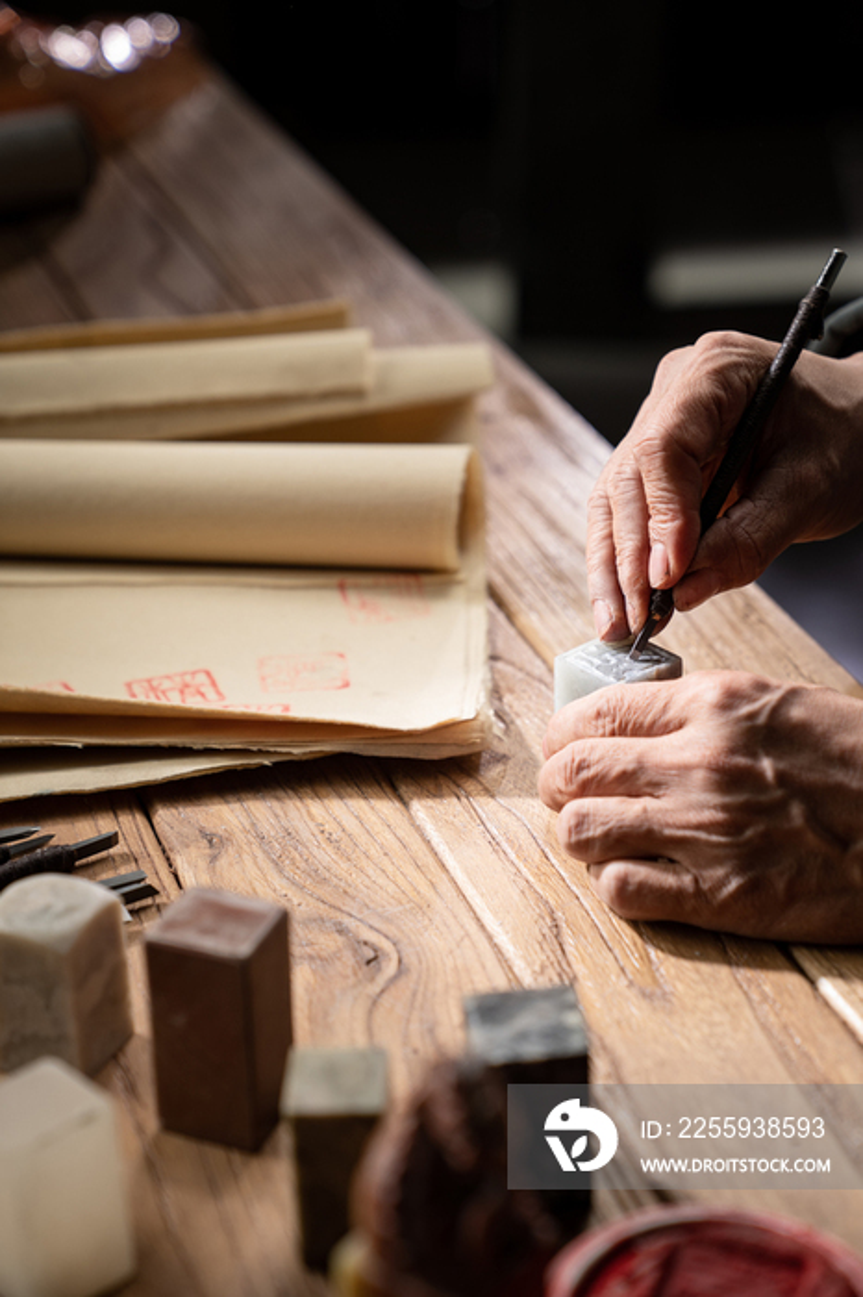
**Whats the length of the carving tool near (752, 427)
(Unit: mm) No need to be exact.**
160 mm

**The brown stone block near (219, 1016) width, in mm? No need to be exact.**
36 mm

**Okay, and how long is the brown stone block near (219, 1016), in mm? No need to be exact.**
65 mm

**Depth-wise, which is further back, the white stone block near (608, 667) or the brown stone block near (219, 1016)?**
The white stone block

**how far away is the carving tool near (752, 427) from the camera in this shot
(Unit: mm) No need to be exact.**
645 mm

